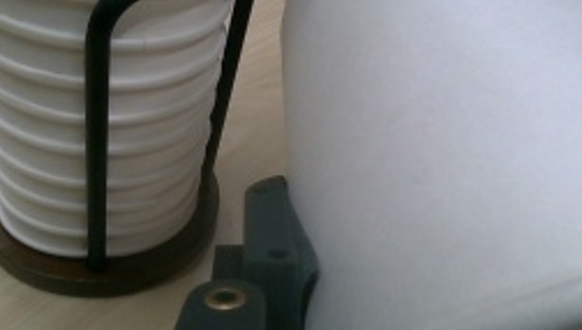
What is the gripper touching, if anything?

It seems to be touching a large, smooth white object.

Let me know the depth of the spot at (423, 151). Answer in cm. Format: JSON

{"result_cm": 7.6}

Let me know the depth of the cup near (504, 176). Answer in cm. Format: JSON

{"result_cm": 6.7}

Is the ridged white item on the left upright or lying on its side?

It is upright.

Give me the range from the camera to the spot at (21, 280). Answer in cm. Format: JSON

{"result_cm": 18.8}

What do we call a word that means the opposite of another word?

A word with the opposite meaning is called an antonym.

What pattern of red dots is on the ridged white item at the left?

No red dots; it's plain white.

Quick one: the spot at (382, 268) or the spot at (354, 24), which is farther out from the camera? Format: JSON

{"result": "spot at (354, 24)"}

